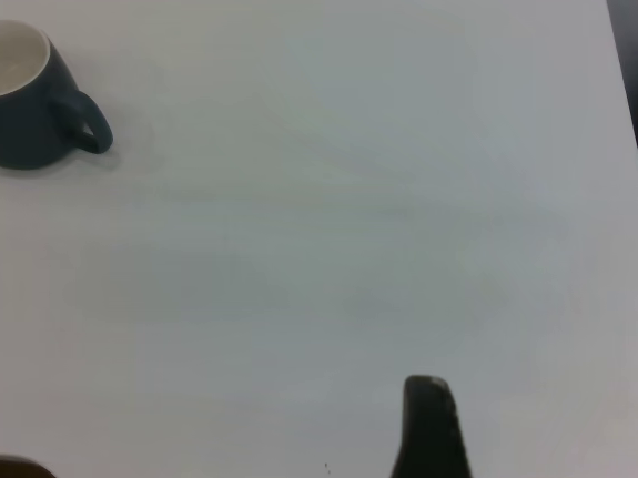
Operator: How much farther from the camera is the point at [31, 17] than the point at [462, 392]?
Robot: About 6.5in.
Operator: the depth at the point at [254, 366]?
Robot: About 19.0in.
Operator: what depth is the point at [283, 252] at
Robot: About 20.7in.
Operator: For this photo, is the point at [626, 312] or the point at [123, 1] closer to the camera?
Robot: The point at [626, 312].
